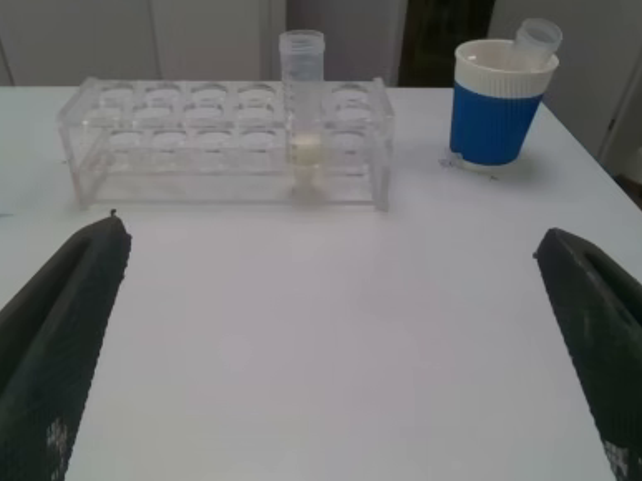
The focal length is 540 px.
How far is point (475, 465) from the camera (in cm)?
25.2
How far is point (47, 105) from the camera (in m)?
0.567
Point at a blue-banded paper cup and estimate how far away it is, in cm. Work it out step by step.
Location: (496, 93)
Edge pixels: (500, 164), (507, 40)
Size in pixels = sqrt((507 - 500)^2 + (164 - 40)^2) = 124 px
Physical size: about 10.2 cm
Distance = focal length * physical size / size in pixels = 540 * 10.2 / 124 = 44.4 cm
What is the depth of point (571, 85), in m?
1.484
